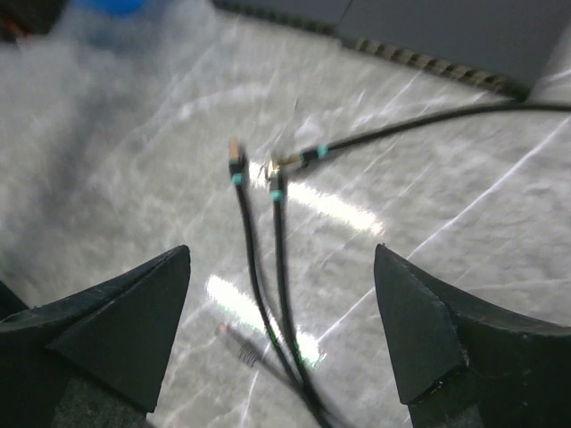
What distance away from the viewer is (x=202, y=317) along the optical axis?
0.303m

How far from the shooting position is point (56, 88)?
44.1cm

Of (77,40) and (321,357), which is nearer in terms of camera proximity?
(321,357)

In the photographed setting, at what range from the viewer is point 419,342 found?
9.4 centimetres

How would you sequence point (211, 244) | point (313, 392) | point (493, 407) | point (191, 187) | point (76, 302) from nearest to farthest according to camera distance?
point (493, 407) < point (76, 302) < point (313, 392) < point (211, 244) < point (191, 187)

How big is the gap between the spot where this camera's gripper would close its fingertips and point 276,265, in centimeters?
14.5

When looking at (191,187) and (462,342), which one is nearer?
(462,342)

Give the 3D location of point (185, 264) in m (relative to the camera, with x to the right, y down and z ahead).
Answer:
(-0.044, 0.021, 0.143)

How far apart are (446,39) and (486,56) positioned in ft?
0.105

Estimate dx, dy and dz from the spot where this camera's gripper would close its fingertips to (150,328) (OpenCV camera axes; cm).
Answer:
(-3.9, 1.8, -4.0)

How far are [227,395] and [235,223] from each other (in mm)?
141

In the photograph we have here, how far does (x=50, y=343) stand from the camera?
0.213ft

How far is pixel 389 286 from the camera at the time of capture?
124 mm

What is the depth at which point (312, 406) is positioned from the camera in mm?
251

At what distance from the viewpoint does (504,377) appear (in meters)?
0.057

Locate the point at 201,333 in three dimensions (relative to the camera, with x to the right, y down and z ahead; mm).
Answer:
(-78, 105, 300)

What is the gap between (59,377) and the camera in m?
0.068

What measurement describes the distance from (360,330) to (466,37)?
23.0 centimetres

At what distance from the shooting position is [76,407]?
0.245 ft

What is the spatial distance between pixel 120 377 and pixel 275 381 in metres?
0.201

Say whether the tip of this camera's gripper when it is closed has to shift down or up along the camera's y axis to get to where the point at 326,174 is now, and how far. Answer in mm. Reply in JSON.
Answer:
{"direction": "up", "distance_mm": 50}

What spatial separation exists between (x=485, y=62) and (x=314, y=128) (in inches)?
5.40

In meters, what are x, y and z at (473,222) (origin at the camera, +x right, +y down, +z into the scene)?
(0.130, 0.008, 0.250)

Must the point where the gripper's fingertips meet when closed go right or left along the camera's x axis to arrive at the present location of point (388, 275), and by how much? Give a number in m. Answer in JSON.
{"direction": "right", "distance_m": 0.040}

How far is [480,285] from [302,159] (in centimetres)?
15.9

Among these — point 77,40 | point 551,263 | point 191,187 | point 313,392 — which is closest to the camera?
point 551,263
